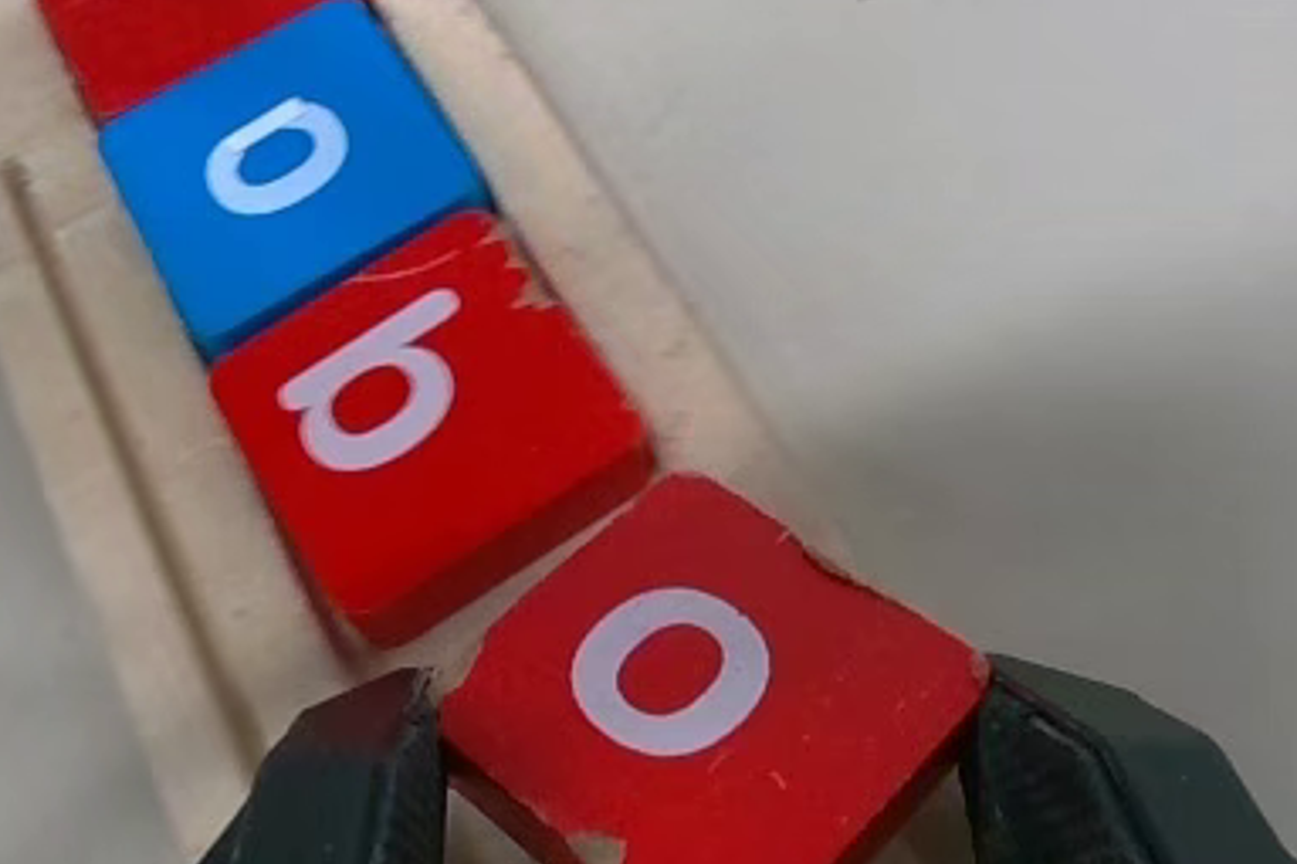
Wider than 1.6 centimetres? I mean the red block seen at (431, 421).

yes

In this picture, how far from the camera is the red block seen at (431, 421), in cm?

The camera is 11.8 centimetres from the red block seen at (431, 421).

